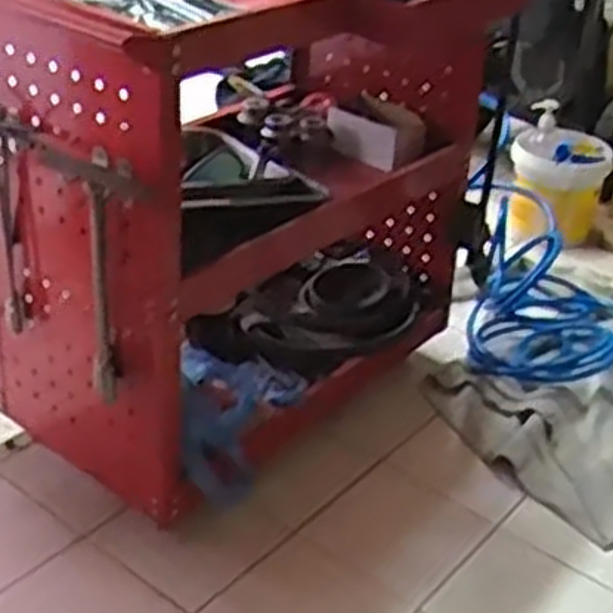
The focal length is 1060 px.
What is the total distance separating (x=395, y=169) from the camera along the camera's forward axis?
170.5cm

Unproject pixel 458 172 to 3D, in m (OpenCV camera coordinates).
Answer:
(0.249, -0.220, 1.714)

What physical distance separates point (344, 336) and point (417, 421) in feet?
0.60

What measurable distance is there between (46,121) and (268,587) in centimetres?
67.6

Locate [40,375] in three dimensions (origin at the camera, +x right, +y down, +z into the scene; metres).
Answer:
(-0.369, 0.096, 1.475)

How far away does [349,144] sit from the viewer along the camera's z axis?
5.701 feet

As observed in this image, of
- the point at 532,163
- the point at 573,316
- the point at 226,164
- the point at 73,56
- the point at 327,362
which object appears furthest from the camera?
the point at 532,163

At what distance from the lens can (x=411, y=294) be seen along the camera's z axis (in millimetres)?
1851

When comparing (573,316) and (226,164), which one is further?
(573,316)

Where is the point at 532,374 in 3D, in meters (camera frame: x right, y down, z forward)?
(0.400, 0.119, 1.890)

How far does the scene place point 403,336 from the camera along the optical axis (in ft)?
6.02

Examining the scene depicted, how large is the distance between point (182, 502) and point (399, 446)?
0.38m

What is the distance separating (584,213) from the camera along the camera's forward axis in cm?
240.9

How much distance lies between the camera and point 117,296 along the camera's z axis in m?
1.27

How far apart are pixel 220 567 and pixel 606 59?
1629 millimetres

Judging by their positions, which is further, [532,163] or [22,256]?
[532,163]

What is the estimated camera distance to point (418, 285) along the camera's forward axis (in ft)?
6.12

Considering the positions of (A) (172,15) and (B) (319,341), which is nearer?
(A) (172,15)

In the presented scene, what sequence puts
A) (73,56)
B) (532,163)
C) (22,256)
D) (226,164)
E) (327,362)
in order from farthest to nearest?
1. (532,163)
2. (327,362)
3. (226,164)
4. (22,256)
5. (73,56)

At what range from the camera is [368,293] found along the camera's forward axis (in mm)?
1821

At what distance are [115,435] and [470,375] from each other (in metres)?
0.70

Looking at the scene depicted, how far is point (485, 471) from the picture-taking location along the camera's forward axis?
1.66 meters

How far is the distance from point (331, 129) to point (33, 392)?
0.65 meters
